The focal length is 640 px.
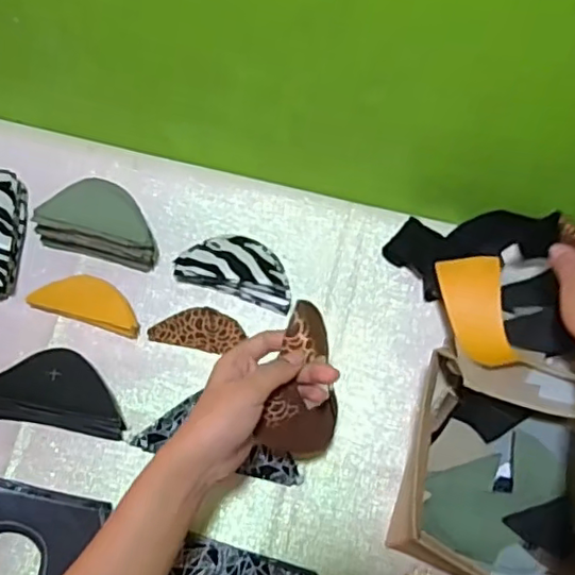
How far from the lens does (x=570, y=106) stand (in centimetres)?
53.3

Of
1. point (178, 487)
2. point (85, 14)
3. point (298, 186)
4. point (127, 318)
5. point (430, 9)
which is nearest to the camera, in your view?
point (178, 487)

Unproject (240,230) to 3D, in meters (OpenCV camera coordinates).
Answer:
(-0.050, -0.058, 0.684)

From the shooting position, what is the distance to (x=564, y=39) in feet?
1.558

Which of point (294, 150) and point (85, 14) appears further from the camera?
point (294, 150)

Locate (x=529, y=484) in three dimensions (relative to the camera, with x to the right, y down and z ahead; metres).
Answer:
(0.207, 0.170, 0.555)

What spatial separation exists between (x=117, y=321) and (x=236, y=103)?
0.756 ft

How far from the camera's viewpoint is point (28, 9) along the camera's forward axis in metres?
0.575

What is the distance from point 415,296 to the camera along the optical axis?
665 millimetres

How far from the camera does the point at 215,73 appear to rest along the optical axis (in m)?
0.589

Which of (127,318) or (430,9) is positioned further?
(127,318)

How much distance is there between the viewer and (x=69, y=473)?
57.0 cm

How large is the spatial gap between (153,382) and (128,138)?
10.54 inches

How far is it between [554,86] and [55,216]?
43.3 centimetres

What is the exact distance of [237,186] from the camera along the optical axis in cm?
71.3

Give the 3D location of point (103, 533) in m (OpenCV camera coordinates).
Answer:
(-0.120, 0.160, 0.395)

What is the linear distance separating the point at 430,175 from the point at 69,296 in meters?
0.368

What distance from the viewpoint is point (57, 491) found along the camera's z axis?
1.838 feet

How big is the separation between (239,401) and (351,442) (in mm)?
211

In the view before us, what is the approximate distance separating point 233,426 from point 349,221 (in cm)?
32.8

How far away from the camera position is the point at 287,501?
0.580m

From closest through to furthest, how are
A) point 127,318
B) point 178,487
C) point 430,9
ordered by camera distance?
1. point 178,487
2. point 430,9
3. point 127,318
